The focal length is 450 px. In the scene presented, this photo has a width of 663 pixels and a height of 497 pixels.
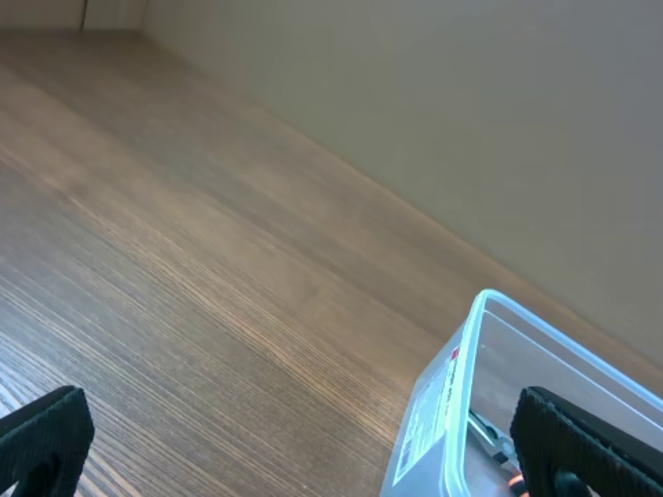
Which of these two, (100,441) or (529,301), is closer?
(100,441)

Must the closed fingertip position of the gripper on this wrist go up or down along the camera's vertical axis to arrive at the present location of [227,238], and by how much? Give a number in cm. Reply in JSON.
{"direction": "up", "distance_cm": 4.3}

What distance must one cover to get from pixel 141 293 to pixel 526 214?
19.20 inches

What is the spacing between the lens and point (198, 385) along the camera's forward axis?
27.4cm

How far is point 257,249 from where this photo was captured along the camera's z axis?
0.41m

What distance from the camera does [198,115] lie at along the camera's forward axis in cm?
55.3

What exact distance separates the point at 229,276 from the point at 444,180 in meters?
0.36

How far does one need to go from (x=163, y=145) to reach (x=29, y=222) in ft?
0.61

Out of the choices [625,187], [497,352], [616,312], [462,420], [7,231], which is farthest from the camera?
[616,312]

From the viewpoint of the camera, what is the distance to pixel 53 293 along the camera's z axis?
274mm

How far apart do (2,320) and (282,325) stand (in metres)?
0.18

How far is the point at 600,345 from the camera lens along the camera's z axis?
0.58 m

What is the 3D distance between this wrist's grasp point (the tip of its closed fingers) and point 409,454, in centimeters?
19.2

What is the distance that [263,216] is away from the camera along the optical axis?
0.45m

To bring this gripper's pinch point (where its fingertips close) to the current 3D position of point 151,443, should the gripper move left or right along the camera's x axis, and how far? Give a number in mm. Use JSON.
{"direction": "left", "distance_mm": 91}

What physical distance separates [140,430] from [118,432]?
0.037 ft

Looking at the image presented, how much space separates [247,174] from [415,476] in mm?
359

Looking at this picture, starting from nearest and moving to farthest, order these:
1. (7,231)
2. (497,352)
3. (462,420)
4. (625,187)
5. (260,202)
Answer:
(462,420) < (7,231) < (497,352) < (260,202) < (625,187)

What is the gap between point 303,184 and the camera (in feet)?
1.77

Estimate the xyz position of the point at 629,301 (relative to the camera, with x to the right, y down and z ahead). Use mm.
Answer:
(382, 69, 595)

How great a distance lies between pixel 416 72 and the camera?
0.57 metres

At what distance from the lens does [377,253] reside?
0.50 meters

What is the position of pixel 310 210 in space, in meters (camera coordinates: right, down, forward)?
(-0.025, -0.042, 0.501)

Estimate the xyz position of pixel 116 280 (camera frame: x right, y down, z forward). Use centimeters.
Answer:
(-15.0, 2.3, 30.4)

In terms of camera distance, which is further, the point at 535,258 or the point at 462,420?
the point at 535,258

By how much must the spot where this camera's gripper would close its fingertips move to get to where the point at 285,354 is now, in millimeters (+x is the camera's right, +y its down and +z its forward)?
(-28, 43, 232)
